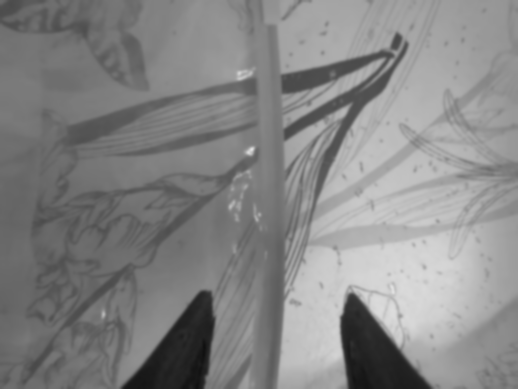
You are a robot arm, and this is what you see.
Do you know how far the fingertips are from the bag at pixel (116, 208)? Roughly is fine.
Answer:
100 millimeters.
